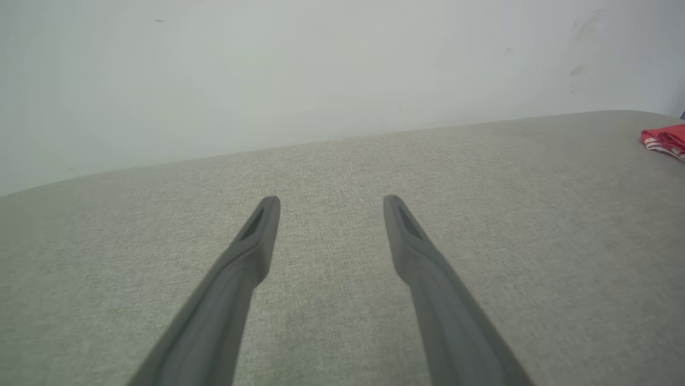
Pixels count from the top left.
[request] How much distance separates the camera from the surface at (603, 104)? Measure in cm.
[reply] About 66 cm.
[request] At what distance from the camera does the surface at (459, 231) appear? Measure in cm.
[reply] About 20 cm.
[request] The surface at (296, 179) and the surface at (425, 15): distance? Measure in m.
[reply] About 0.42 m.
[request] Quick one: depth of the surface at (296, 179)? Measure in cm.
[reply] About 28 cm.
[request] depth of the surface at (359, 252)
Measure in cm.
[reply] About 19 cm.
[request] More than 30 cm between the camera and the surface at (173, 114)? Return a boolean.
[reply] True
